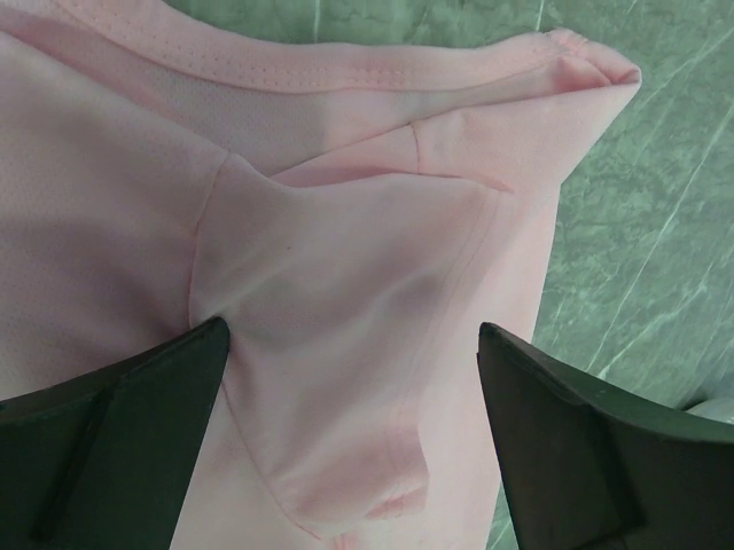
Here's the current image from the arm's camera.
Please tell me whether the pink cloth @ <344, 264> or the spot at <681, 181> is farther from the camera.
The spot at <681, 181> is more distant.
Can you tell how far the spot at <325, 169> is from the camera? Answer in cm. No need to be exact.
That's 15 cm.
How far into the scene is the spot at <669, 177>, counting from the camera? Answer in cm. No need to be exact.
28 cm from the camera.
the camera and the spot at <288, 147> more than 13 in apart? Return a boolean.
false
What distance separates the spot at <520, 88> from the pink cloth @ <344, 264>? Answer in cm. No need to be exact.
Around 10 cm, point to point.
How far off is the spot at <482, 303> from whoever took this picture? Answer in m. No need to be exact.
Maybe 0.20 m.
